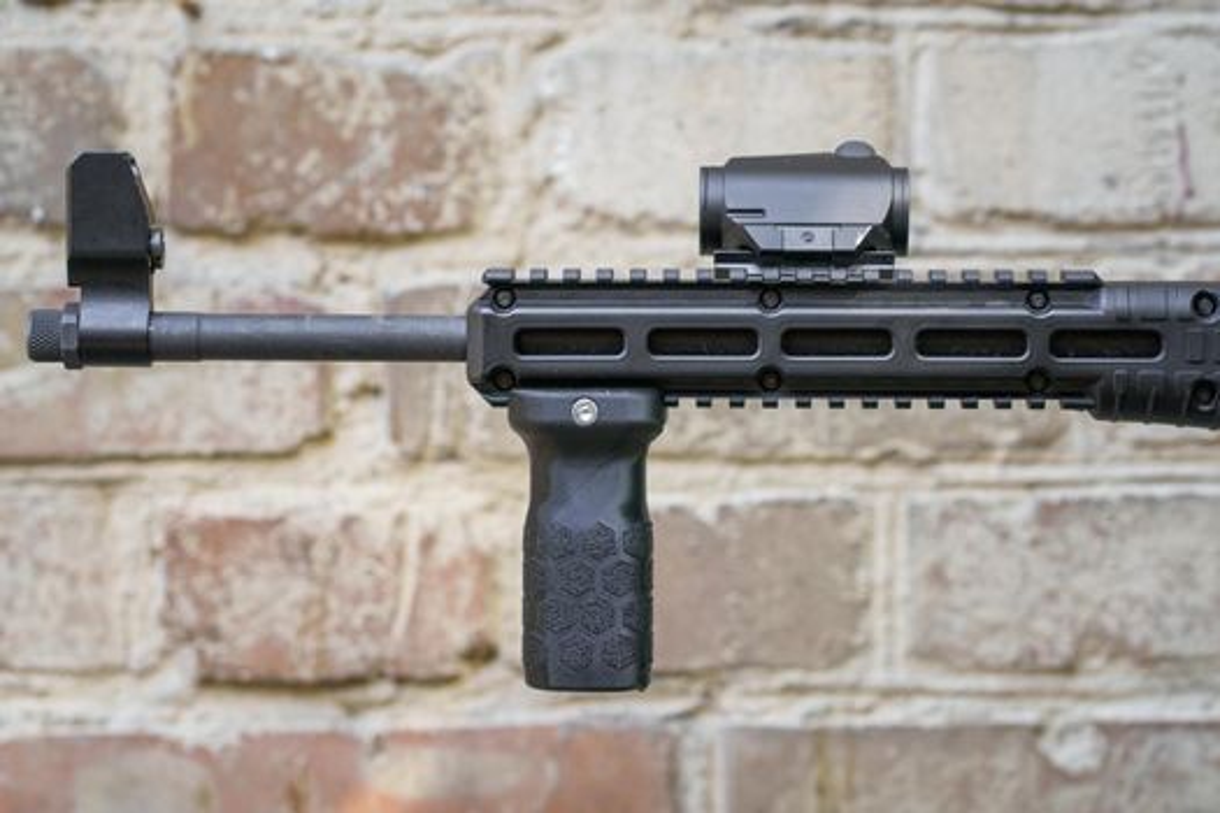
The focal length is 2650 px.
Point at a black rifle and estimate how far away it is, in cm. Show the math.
Location: (679, 347)
Opposite edges: (38, 356), (1218, 347)
Span in pixels = √((1218 - 38)² + (356 - 347)²) = 1180 px
Physical span ≈ 35.2 cm
Distance = focal length × physical span / span in pixels = 2650 × 35.2 / 1180 = 79.1 cm
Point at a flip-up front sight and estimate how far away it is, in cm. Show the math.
Location: (103, 268)
Opposite edges: (91, 363), (119, 154)
Span in pixels = √((119 - 91)² + (363 - 154)²) = 211 px
Physical span ≈ 6.3 cm
Distance = focal length × physical span / span in pixels = 2650 × 6.3 / 211 = 79.1 cm
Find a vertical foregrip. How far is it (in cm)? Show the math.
Location: (589, 537)
Opposite edges: (586, 391), (589, 691)
Span in pixels = √((589 - 586)² + (691 - 391)²) = 300 px
Physical span ≈ 9.0 cm
Distance = focal length × physical span / span in pixels = 2650 × 9.0 / 300 = 79.5 cm
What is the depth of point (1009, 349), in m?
0.785
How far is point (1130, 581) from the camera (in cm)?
99.3
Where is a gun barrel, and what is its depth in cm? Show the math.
Location: (270, 340)
Opposite edges: (29, 344), (465, 340)
Span in pixels = √((465 - 29)² + (344 - 340)²) = 436 px
Physical span ≈ 13.1 cm
Distance = focal length × physical span / span in pixels = 2650 × 13.1 / 436 = 79.6 cm
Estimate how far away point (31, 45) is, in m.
0.987
